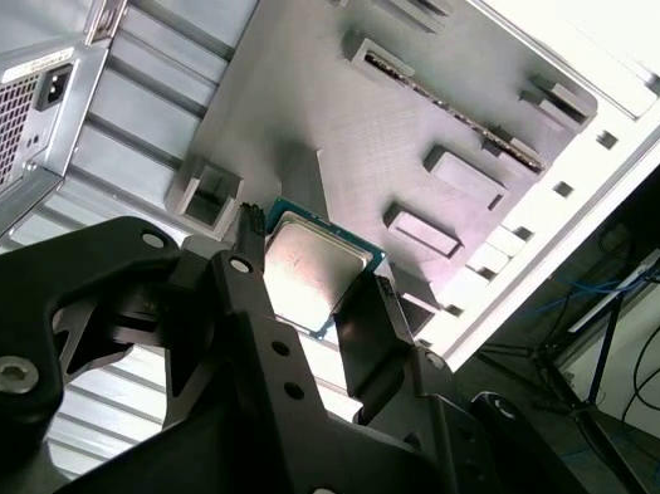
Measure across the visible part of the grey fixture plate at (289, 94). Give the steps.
Physical size ≈ 21.5 cm
Opposite edges: (239, 47), (529, 186)
Size in pixels = √((529 - 239)² + (186 - 47)²) = 322 px
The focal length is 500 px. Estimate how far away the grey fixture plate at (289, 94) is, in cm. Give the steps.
Distance = focal length · physical size / size in pixels = 500 · 21.5 / 322 = 33.4 cm
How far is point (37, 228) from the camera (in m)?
0.370
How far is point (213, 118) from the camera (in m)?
0.321
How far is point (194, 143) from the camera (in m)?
0.330
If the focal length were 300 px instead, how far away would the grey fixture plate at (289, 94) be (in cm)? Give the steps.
Distance = focal length · physical size / size in pixels = 300 · 21.5 / 322 = 20.0 cm
